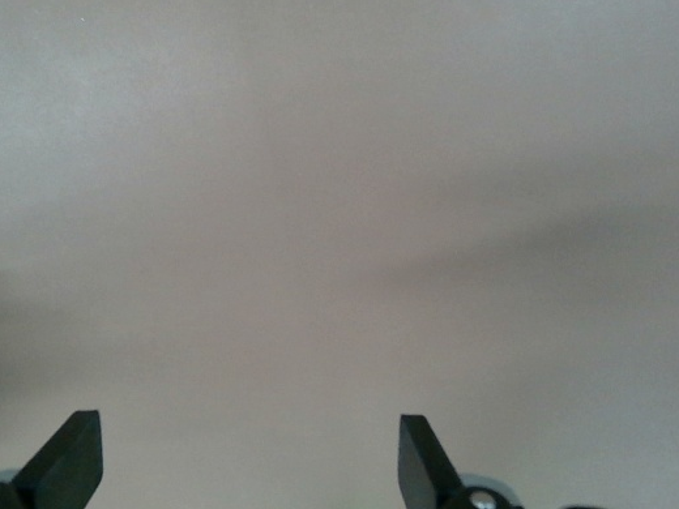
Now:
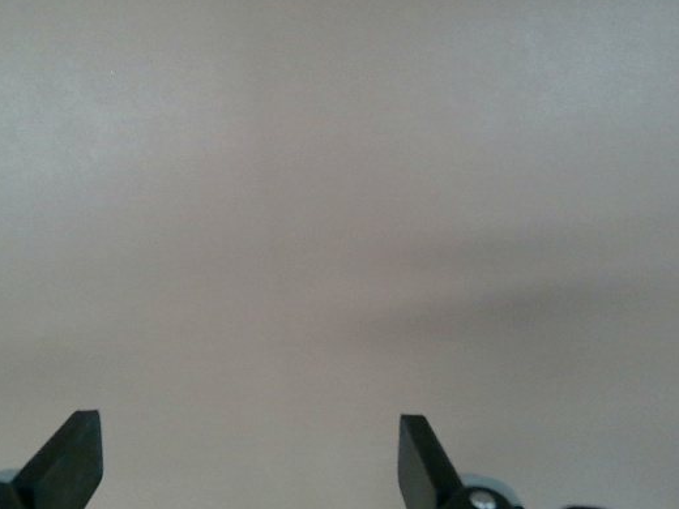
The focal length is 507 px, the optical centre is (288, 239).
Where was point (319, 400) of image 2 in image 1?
[346, 348]
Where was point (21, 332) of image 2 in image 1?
[33, 307]
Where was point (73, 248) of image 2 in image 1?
[71, 216]
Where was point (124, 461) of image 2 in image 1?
[155, 425]
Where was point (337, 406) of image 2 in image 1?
[366, 353]
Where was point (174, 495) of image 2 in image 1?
[209, 454]
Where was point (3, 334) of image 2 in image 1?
[15, 311]
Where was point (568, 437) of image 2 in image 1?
[619, 364]
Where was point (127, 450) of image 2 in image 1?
[156, 415]
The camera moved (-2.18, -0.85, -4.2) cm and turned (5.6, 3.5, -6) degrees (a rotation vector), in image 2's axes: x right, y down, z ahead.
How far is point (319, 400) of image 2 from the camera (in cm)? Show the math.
Match in image 1: (346, 348)
Lens distortion: small
Corrected for the turn = (346, 348) rotated by (-5.6, -3.5, 6) degrees = (301, 404)
Parallax in x = 301 - 319 = -18 px
Pixels from centre = 301 - 288 = 13 px
Depth = (focal length * move right - pixels from centre * move ahead) / parallax = (507 * (-2.18) - 13 * (-4.2)) / (-18) = (-1105.26 - (-54.6)) / (-18) = -1050.66 / (-18) = 58.4 cm
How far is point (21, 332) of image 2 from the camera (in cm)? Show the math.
Match in image 1: (33, 307)
Lens distortion: small
Corrected for the turn = (33, 307) rotated by (-5.6, -3.5, 6) degrees = (-20, 331)
Parallax in x = -20 - 21 = -41 px
Pixels from centre = -20 - 288 = -308 px
Depth = (focal length * move right - pixels from centre * move ahead) / parallax = (507 * (-2.18) - (-308) * (-4.2)) / (-41) = (-1105.26 - 1293.6) / (-41) = -2398.86 / (-41) = 58.5 cm
